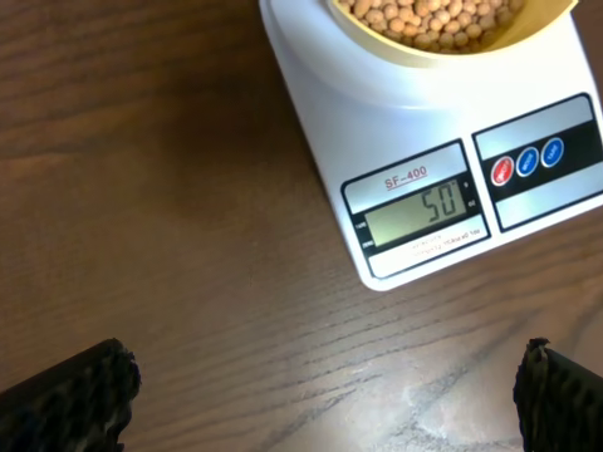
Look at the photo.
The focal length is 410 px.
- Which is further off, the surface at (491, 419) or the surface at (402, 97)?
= surface at (491, 419)
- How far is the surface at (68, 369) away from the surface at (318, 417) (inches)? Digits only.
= 7.1
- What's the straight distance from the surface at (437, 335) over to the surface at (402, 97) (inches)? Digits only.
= 5.3
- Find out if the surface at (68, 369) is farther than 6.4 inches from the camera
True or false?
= False.
